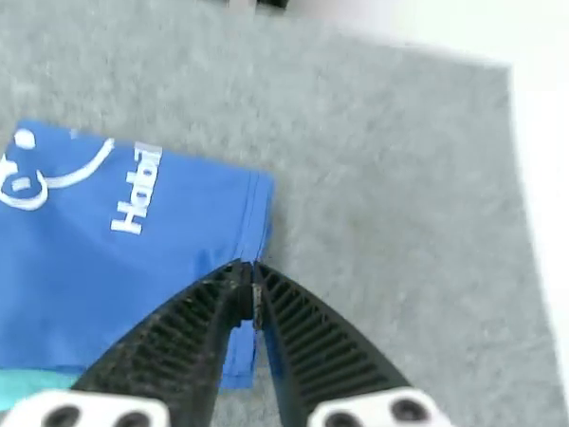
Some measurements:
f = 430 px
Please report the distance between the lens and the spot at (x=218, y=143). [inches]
13.9 in

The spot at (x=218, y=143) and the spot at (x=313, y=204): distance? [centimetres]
9.5 cm

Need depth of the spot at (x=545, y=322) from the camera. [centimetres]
41.2 cm

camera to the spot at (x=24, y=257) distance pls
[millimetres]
257 mm

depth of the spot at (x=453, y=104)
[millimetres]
449 mm

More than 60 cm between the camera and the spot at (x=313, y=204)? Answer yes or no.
No

